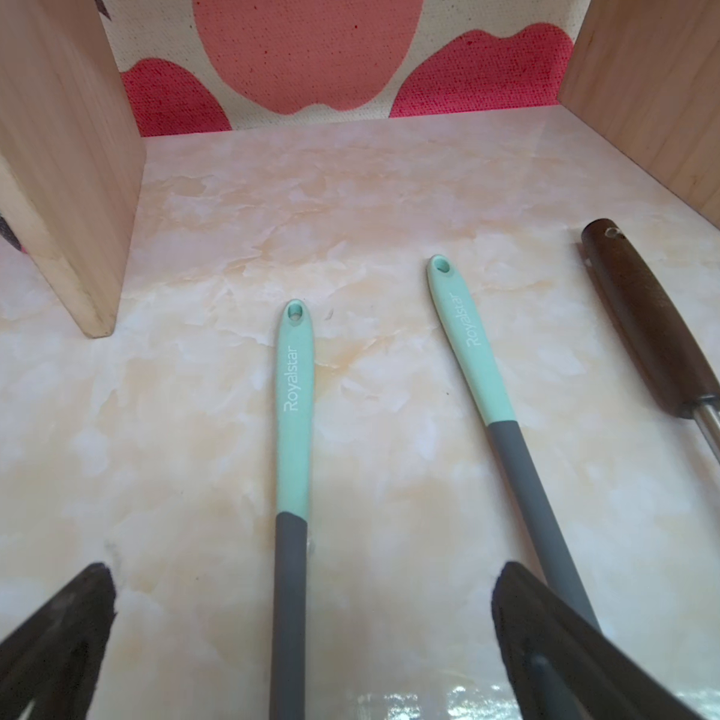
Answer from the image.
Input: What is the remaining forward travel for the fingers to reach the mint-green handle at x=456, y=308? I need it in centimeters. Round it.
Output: 13 centimeters
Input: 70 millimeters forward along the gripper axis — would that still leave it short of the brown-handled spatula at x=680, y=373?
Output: Yes
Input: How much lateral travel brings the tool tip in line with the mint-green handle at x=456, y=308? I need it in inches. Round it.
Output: Right: 3 inches
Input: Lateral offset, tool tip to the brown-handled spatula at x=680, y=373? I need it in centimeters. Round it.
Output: Right: 16 centimeters
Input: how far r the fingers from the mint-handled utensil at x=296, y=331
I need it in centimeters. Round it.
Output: 12 centimeters
